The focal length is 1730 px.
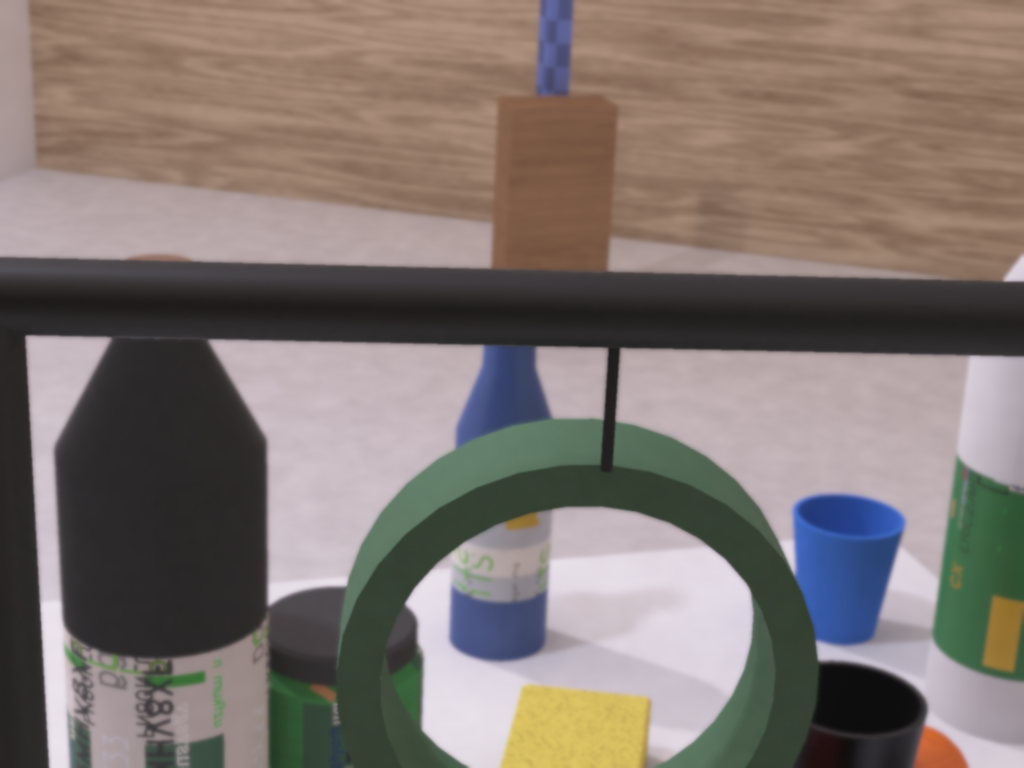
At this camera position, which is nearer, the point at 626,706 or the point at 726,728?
the point at 726,728

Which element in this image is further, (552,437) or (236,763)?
(236,763)

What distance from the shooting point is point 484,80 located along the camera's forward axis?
4.446 metres

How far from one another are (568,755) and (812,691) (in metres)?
0.557

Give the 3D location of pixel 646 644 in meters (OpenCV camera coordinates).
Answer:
(0.083, 0.161, 1.067)

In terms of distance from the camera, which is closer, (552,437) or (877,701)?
(552,437)

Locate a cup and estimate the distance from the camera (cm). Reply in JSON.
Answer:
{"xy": [845, 563], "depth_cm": 104.9}

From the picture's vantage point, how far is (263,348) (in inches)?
138.42

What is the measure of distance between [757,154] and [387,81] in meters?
0.990

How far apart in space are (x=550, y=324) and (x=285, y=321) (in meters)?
0.046

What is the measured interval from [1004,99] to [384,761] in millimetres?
3991

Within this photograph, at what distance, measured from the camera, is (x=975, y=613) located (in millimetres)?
961

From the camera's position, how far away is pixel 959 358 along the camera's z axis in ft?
11.961

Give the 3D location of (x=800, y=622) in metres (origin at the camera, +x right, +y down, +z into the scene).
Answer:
(0.055, 0.045, 0.329)

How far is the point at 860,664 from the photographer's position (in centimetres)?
82.5

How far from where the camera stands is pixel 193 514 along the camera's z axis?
0.693 m

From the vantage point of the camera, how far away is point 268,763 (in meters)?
0.777

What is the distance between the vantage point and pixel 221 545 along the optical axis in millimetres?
706
